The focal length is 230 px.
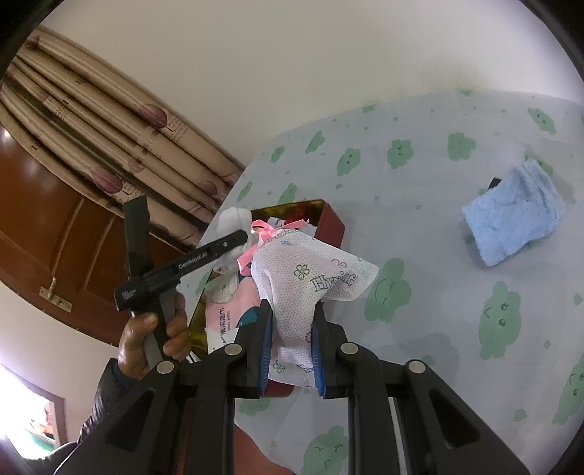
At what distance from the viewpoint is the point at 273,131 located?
1.994 ft

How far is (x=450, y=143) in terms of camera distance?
0.232 meters

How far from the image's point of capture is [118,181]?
58.9 cm

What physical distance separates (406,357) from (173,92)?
2.912 feet

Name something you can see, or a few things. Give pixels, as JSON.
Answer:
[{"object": "folded light-blue terry cloth", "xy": [511, 223]}, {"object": "pink ribbon", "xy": [264, 232]}]

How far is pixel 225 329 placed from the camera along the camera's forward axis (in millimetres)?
215

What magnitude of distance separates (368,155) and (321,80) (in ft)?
0.731

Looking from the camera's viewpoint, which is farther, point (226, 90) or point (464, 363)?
point (226, 90)

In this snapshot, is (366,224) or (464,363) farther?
(366,224)

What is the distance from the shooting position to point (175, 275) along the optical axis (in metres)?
0.195

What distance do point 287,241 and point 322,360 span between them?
8.1cm

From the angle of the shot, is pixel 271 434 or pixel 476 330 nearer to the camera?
pixel 476 330

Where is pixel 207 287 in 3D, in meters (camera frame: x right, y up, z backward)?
(-0.109, -0.051, -0.279)

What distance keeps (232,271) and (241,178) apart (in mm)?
412

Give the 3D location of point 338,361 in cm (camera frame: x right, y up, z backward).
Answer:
(1.7, -4.1, -7.2)

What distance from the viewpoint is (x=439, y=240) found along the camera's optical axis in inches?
7.78

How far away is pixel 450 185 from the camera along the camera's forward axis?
0.693 ft

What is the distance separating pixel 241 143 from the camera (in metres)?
0.730
